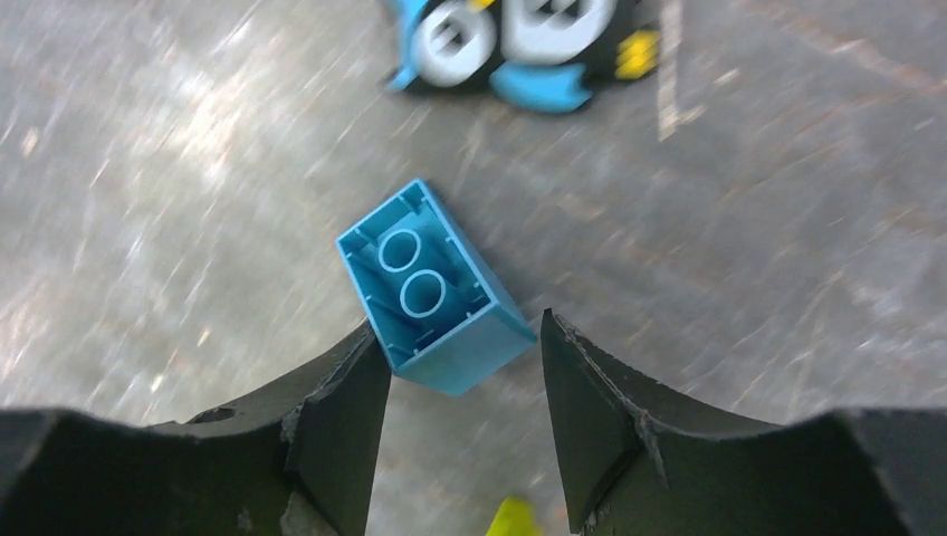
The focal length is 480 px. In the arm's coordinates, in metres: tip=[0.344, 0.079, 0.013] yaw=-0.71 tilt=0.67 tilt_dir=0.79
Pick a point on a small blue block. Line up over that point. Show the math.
Small blue block: pixel (451, 328)
Spot straight below the gripper: (465, 323)
Error right in the picture ≈ -0.005 m
Error up in the picture ≈ 0.005 m
Picture right, in the arm's axes = (cos(yaw), sin(yaw)) = (cos(-0.71), sin(-0.71)) = (0.758, -0.652)
Picture up, in the arm's axes = (-sin(yaw), cos(yaw)) = (0.652, 0.758)
Move = error right × picture right + error up × picture up = -0.005 × (0.758, -0.652) + 0.005 × (0.652, 0.758) = (-0.001, 0.007) m
Goal = tip + move = (0.344, 0.079) + (-0.001, 0.007) = (0.343, 0.086) m
Distance to move = √((-0.001)² + 0.007²) = 0.007 m
Lined up before the move (within 0.02 m)? 0.007 < 0.02, so yes
